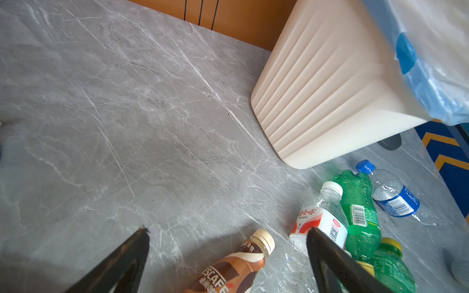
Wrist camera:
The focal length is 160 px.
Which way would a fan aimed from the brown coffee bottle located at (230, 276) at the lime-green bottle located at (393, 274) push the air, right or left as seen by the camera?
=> right
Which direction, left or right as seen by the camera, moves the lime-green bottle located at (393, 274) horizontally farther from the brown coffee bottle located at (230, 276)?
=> right
